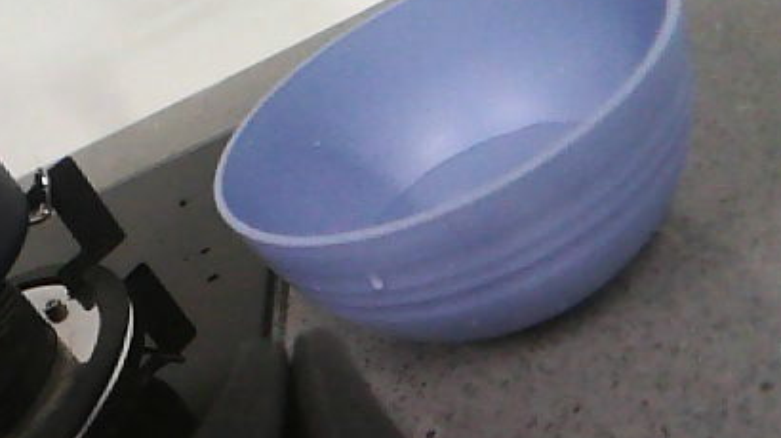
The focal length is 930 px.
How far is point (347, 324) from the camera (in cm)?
33.0
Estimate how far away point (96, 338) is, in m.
0.378
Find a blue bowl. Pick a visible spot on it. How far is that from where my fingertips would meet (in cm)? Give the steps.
Where the fingertips would meet: at (302, 402), depth ≈ 11.7 cm
Blue bowl: at (456, 170), depth ≈ 34.7 cm
Forward = object depth - fingertip depth = 34.7 - 11.7 = 23.0 cm
Right of the fingertips ≈ 5.9 cm
Down from the fingertips ≈ -2.4 cm
Straight-line distance = √(forward² + right² + down²) = √(23.0² + 5.9² + (-2.4)²) = 23.9 cm
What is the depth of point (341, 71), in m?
0.345
